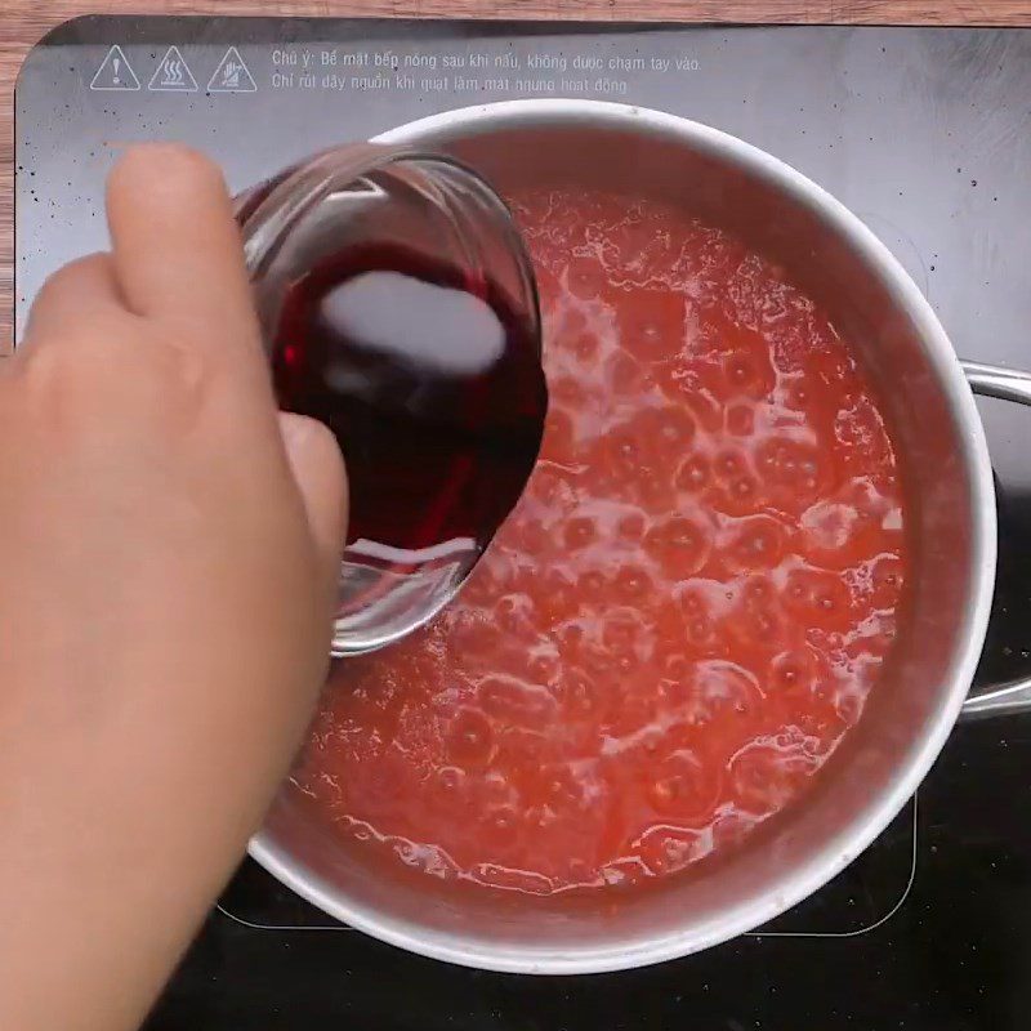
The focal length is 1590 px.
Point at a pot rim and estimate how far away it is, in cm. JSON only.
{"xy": [977, 557], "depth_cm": 36.1}
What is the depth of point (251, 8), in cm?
42.6
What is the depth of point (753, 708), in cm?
39.6
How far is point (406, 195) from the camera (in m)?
0.355
